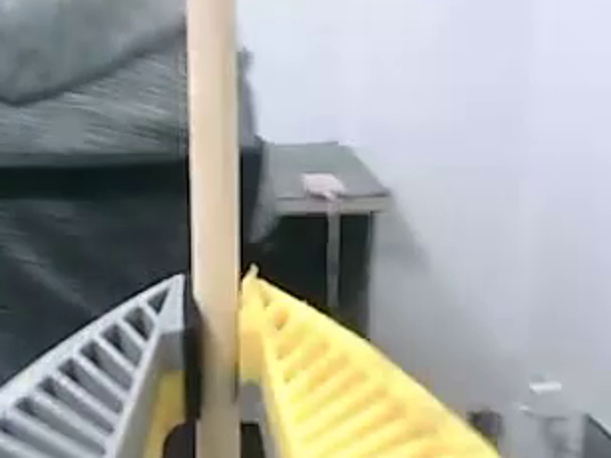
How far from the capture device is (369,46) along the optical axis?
164.3 centimetres

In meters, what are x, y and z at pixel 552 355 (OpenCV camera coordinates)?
(0.399, 0.202, 1.525)

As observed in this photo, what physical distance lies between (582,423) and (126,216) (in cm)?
95.6

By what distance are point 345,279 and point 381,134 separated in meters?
0.276

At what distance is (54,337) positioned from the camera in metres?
0.731

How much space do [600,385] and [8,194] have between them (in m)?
0.989

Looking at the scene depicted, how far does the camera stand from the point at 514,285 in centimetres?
167.7

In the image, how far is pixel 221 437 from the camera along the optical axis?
0.453 feet

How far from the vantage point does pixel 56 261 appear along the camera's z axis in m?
0.716

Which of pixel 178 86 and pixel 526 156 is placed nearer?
pixel 178 86

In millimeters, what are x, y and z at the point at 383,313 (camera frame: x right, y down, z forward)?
(144, 156, 1717)

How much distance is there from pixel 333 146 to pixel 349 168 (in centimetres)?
11.7

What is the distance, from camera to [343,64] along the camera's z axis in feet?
5.568

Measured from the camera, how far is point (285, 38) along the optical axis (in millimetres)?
1708

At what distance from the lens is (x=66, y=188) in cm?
69.5

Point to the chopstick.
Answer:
(211, 28)
